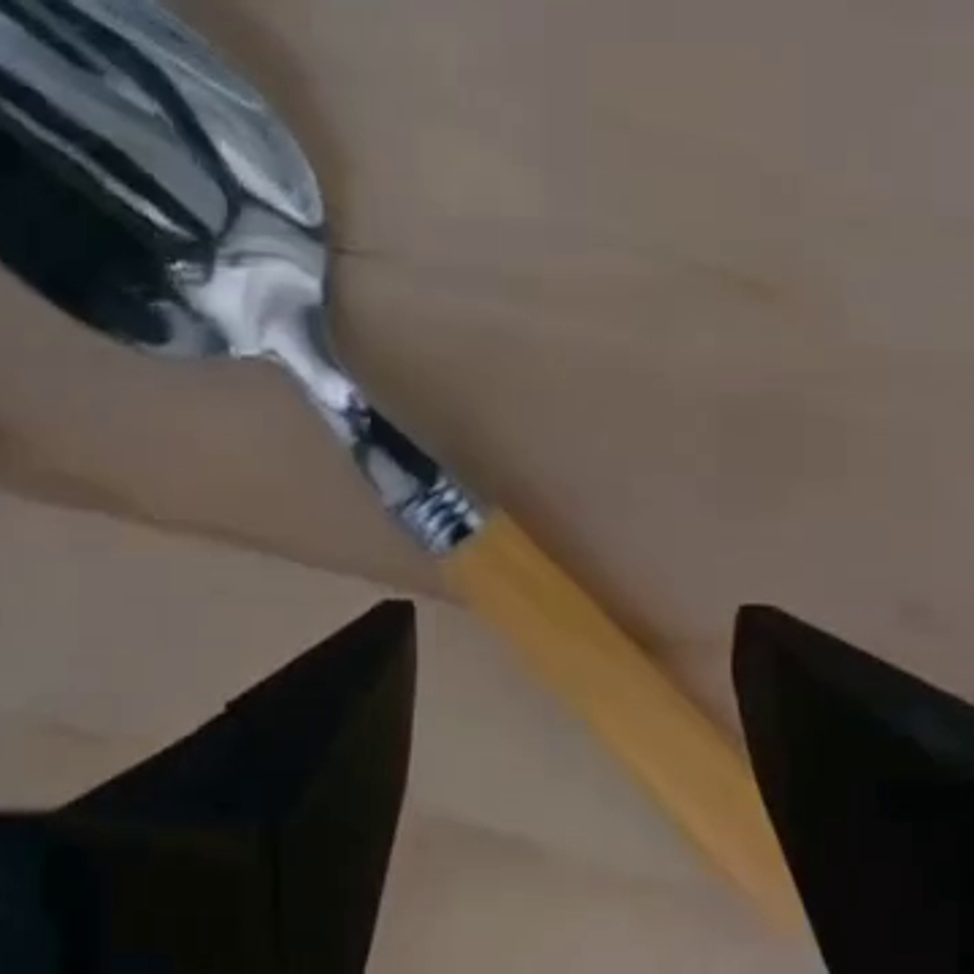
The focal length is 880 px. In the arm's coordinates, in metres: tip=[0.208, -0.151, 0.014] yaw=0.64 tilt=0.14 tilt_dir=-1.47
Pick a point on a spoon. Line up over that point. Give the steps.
Spoon: at (63, 112)
Going straight down, the gripper lands at: (587, 543)
Error right in the image ≈ -0.067 m
Error up in the image ≈ 0.060 m
Image right, in the arm's axes = (cos(yaw), sin(yaw)) = (cos(0.64), sin(0.64)) = (0.802, 0.597)
Image up, in the arm's axes = (-sin(yaw), cos(yaw)) = (-0.597, 0.802)
Move = error right × image right + error up × image up = -0.067 × (0.802, 0.597) + 0.060 × (-0.597, 0.802) = (-0.090, 0.008) m
Target = tip + move = (0.208, -0.151) + (-0.090, 0.008) = (0.118, -0.143) m
Length of the move = √((-0.090)² + 0.008²) = 0.090 m
Lined up before moving (within 0.02 m)? 0.090 ≥ 0.02, so no
